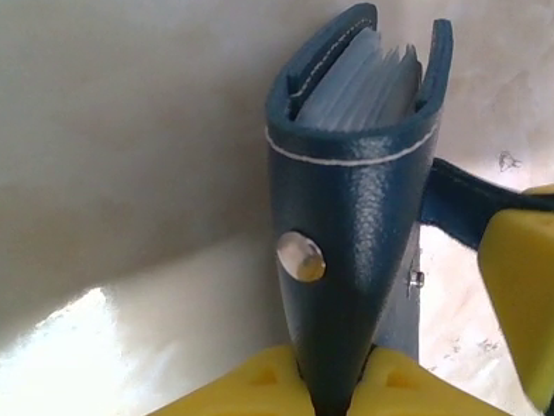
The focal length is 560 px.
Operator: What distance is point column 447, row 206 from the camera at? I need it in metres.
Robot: That's 0.13 m.
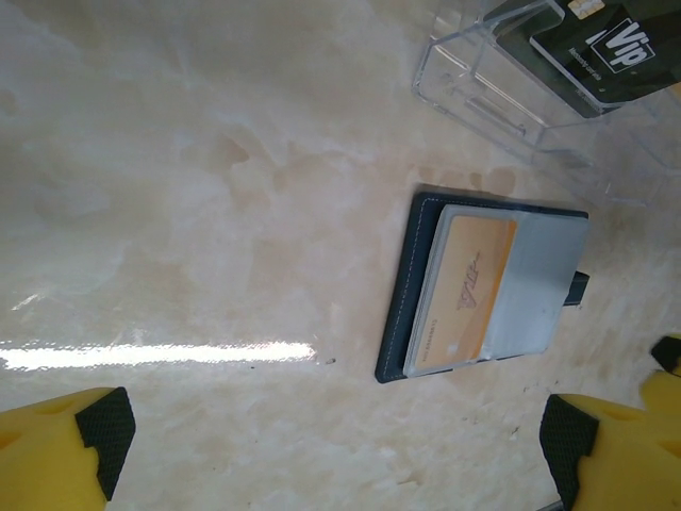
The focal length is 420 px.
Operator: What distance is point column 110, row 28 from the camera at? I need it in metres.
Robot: That's 0.12 m.
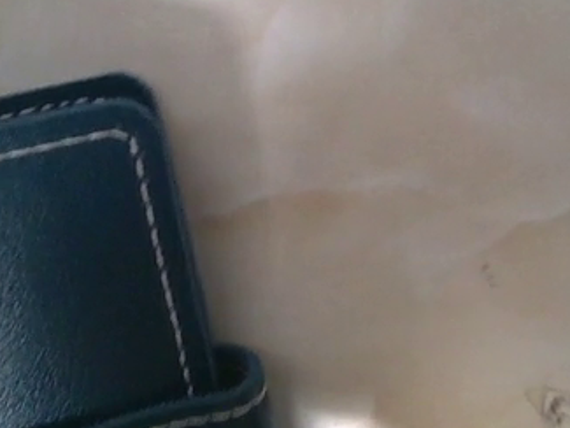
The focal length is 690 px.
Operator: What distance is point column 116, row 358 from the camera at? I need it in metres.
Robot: That's 0.09 m.
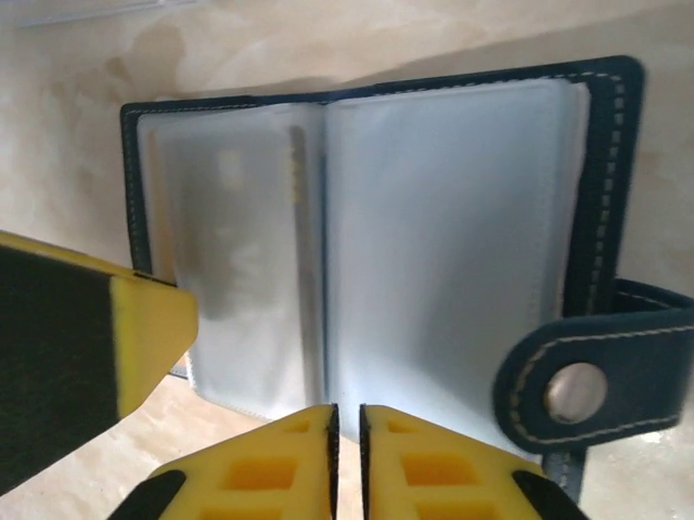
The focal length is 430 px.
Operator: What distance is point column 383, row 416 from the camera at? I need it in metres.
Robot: That's 0.08 m.
